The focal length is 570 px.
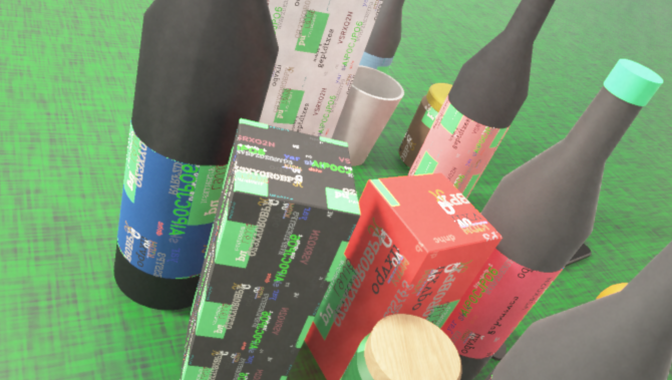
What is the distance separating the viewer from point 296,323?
0.368 meters

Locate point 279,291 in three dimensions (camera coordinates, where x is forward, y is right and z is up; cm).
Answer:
(34.7, -3.5, -6.2)

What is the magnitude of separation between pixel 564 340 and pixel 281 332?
0.175 meters

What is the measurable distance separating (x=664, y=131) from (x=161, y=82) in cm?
121.8

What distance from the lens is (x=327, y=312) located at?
1.513 feet

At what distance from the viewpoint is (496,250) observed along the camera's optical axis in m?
0.431

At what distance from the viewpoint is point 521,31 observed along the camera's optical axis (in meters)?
0.564

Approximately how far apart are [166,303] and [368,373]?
0.210 metres

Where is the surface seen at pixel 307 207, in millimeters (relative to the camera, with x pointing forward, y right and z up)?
(307, -15, -9)

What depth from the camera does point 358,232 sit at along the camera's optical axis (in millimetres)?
416

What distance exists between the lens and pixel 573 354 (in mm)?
279

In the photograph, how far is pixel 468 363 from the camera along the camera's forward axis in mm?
494

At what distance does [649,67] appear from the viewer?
64.95 inches

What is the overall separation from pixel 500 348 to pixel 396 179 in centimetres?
25.3

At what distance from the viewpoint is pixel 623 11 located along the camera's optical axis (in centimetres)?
219.8

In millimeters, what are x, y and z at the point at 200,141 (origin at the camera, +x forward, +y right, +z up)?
(376, -90, 32)
